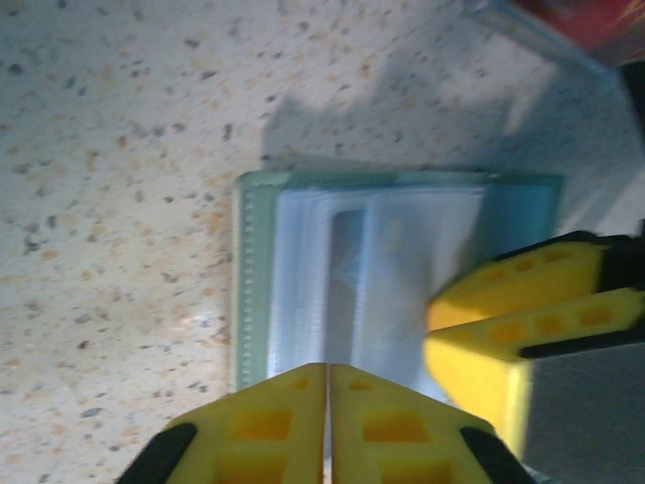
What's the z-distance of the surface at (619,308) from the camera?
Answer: Approximately 10.5 cm.
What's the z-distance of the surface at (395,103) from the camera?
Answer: Approximately 12.8 cm.
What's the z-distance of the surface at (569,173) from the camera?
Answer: Approximately 19.3 cm.
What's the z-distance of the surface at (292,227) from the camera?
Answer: Approximately 10.8 cm.
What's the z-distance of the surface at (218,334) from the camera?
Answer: Approximately 11.6 cm.
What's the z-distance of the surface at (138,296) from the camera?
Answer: Approximately 10.2 cm.
